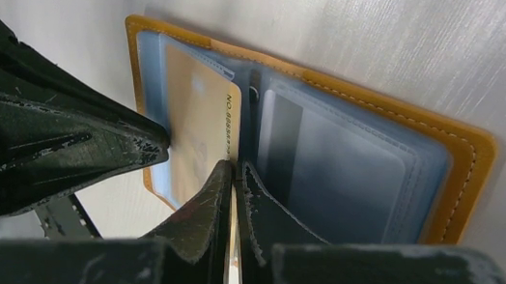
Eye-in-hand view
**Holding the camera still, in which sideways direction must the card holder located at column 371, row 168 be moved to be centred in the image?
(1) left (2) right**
1

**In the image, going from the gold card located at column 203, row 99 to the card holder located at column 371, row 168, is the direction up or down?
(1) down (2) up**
1

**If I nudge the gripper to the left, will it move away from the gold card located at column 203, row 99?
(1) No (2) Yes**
1

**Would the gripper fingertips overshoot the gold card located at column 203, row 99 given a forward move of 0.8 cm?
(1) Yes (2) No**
2

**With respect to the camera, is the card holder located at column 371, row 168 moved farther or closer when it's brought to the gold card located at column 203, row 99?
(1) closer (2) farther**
2

